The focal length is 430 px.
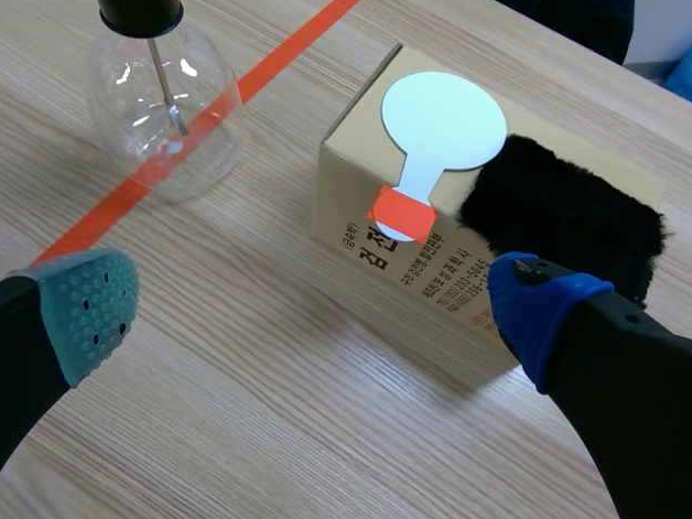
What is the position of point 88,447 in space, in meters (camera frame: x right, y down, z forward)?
(-0.144, 0.106, 0.241)

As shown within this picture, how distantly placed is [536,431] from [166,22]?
0.321 metres

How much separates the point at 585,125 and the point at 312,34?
27.0cm

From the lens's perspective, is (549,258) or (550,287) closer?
(550,287)

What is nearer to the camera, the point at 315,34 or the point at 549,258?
the point at 549,258

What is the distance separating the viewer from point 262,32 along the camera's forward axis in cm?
39.4

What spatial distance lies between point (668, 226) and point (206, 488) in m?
0.405

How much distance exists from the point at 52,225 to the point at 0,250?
0.109ft

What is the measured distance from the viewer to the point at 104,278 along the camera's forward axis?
96 mm

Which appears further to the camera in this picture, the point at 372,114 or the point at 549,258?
the point at 372,114

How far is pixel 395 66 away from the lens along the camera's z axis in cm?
24.9

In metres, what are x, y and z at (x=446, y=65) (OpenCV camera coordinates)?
(0.096, -0.185, 0.406)

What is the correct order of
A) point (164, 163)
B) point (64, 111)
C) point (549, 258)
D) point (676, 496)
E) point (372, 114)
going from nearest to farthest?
point (676, 496) < point (549, 258) < point (372, 114) < point (164, 163) < point (64, 111)

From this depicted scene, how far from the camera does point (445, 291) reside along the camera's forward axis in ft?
0.887

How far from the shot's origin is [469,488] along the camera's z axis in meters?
0.256

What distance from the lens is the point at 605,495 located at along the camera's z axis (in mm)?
264

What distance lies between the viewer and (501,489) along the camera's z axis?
0.847 feet

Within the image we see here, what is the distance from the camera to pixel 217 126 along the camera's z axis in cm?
28.1

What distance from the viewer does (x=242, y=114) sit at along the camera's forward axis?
33.7 cm

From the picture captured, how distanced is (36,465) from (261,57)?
339mm

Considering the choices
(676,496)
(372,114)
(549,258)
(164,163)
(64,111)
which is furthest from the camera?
(64,111)

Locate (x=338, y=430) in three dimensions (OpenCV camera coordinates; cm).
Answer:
(-0.4, 10.4, 26.1)

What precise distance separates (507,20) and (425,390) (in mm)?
397
